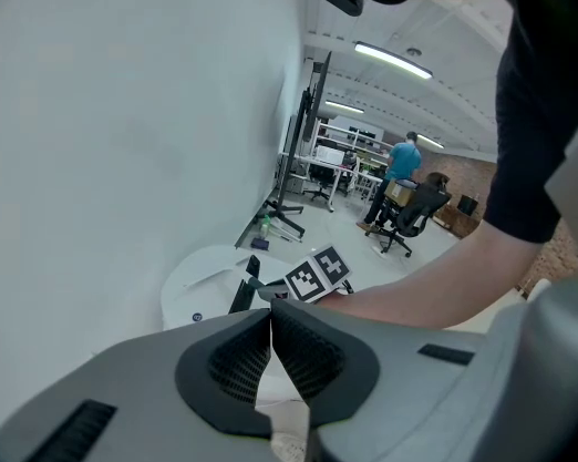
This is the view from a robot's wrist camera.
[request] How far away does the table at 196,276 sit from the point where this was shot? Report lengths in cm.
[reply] The estimated depth of the table at 196,276 from the camera is 41.3 centimetres.
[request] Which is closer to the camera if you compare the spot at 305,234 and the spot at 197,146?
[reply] Of the two, the spot at 305,234 and the spot at 197,146, the one nearest the camera is the spot at 197,146.
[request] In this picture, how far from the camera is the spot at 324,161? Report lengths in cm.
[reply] Along the camera's viewing axis, the spot at 324,161 is 239.1 centimetres out.
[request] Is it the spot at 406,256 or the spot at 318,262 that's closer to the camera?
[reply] Between the spot at 406,256 and the spot at 318,262, the one that comes first in depth is the spot at 318,262.
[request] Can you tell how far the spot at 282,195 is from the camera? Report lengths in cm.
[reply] Along the camera's viewing axis, the spot at 282,195 is 180.0 centimetres out.
